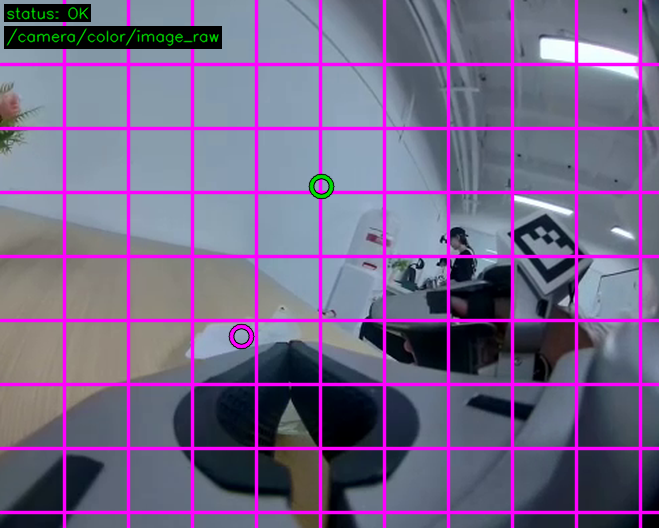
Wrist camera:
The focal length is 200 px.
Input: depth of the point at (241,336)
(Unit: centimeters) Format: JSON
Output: {"answer_cm": 23.0}
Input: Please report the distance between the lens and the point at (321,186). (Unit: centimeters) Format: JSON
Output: {"answer_cm": 111.8}
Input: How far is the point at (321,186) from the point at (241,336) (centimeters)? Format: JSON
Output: {"answer_cm": 104.3}
